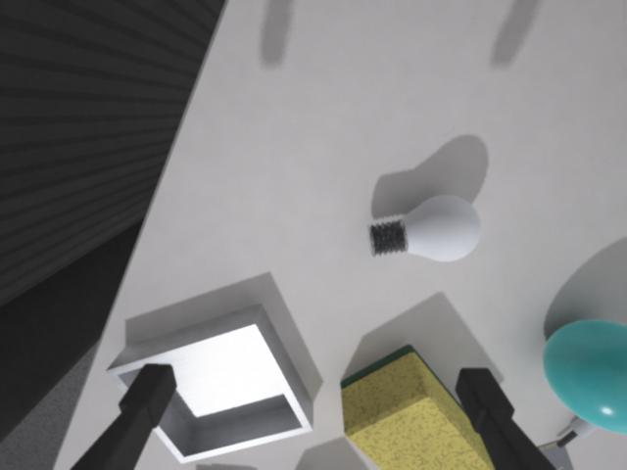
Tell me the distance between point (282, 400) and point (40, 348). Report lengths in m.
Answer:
0.227 m
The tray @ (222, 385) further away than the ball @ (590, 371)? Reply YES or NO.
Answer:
YES
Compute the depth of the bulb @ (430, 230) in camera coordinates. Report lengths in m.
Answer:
0.139 m
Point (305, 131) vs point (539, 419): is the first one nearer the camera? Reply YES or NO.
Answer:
YES
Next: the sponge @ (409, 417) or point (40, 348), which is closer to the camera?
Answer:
the sponge @ (409, 417)
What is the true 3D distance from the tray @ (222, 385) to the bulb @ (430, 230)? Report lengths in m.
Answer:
0.170 m
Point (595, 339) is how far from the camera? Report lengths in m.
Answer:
0.159 m
